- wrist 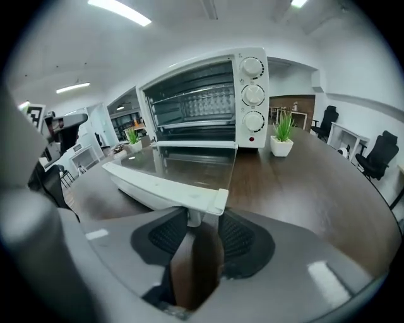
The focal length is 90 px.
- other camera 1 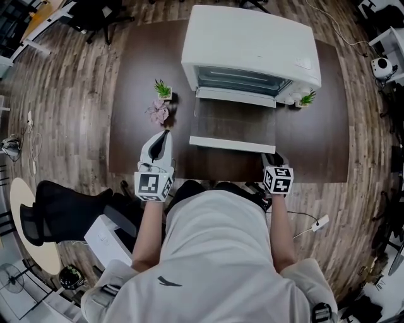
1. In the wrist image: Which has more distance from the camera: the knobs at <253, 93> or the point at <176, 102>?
The point at <176, 102>.
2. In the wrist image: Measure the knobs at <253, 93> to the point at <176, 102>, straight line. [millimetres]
Approximately 389 millimetres.
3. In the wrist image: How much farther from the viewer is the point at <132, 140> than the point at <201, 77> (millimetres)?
Approximately 126 millimetres.
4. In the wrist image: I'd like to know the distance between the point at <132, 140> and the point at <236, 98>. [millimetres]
Approximately 442 millimetres.
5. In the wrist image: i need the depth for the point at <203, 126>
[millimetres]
Approximately 326 millimetres.
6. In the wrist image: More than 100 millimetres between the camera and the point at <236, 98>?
Yes.
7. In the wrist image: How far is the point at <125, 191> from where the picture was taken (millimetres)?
Approximately 174 millimetres.
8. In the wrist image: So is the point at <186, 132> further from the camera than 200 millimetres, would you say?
Yes.
